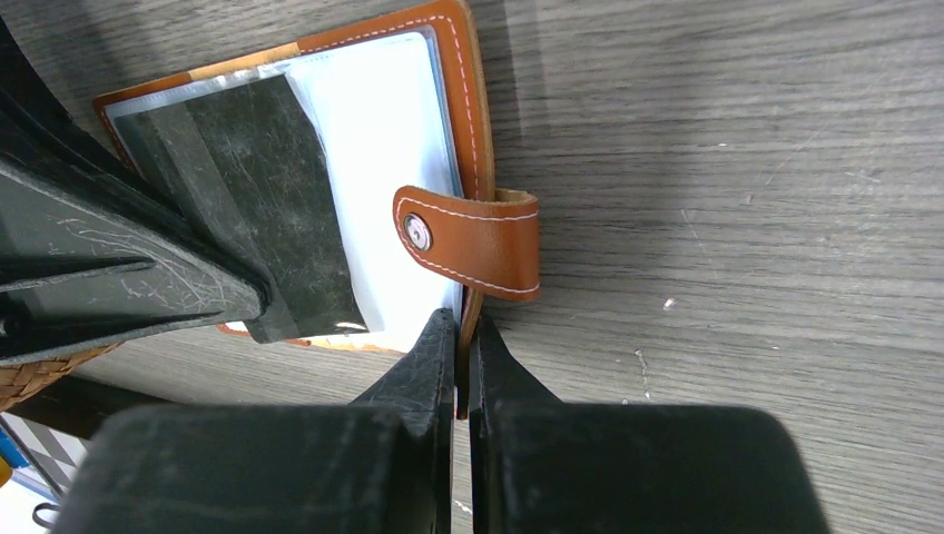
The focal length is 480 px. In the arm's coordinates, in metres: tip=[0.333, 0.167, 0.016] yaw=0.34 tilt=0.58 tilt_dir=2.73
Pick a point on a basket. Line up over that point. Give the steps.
Basket: pixel (28, 377)
Going straight down, the gripper lands at: (471, 315)
Gap right in the picture ≈ -0.202 m
Gap up in the picture ≈ -0.063 m
Picture right, in the arm's axes = (cos(yaw), sin(yaw)) = (cos(0.34), sin(0.34)) = (0.943, 0.333)
Picture up, in the arm's axes = (-sin(yaw), cos(yaw)) = (-0.333, 0.943)
Move = gap right × picture right + gap up × picture up = -0.202 × (0.943, 0.333) + (-0.063) × (-0.333, 0.943) = (-0.170, -0.127) m
New position = tip + move = (0.333, 0.167) + (-0.170, -0.127) = (0.163, 0.040) m
Distance to move = √((-0.170)² + (-0.127)²) = 0.212 m
Lined up to begin with (within 0.02 m)? 0.212 ≥ 0.02, so no
